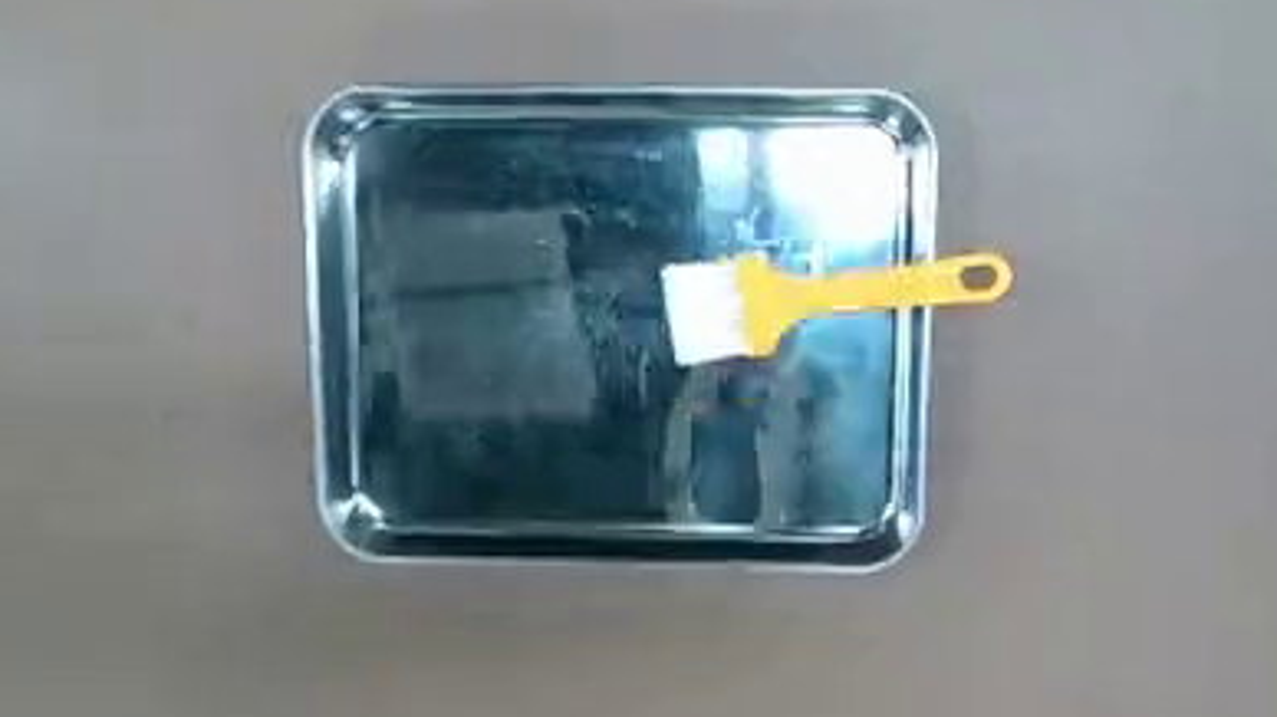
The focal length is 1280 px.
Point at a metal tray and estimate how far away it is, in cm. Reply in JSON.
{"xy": [511, 416], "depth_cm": 57.4}
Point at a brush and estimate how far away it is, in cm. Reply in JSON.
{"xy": [738, 304], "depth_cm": 55.8}
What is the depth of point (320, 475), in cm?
56.2
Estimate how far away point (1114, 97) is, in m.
0.538
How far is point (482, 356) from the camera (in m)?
0.569
